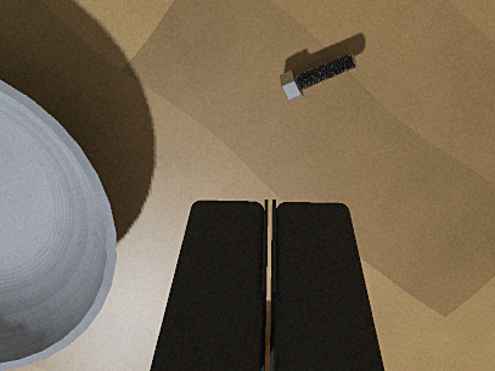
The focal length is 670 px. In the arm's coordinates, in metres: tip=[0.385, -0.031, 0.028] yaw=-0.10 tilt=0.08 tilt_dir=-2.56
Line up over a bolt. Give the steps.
Bolt: pixel (314, 76)
Going straight down, the gripper lands at: (287, 98)
Error right in the picture ≈ 0.007 m
Error up in the picture ≈ 0.007 m
Picture right, in the arm's axes = (cos(yaw), sin(yaw)) = (cos(-0.10), sin(-0.10)) = (0.995, -0.100)
Picture up, in the arm's axes = (-sin(yaw), cos(yaw)) = (0.100, 0.995)
Move = error right × picture right + error up × picture up = 0.007 × (0.995, -0.100) + 0.007 × (0.100, 0.995) = (0.008, 0.006) m
Target = tip + move = (0.385, -0.031) + (0.008, 0.006) = (0.393, -0.025) m
Length of the move = √(0.008² + 0.006²) = 0.010 m
Lined up already (within 0.02 m)? 0.010 < 0.02, so yes
